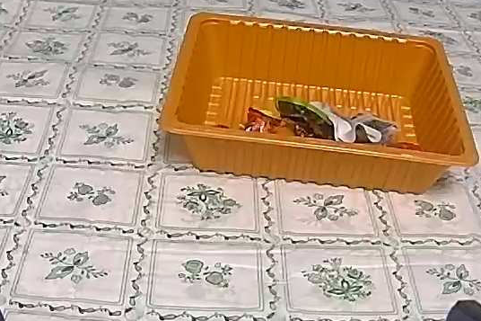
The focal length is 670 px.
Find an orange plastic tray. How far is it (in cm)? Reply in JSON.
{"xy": [208, 65], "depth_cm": 71.3}
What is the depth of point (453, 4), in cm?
97.3
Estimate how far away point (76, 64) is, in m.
0.741
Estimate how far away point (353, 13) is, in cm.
92.0
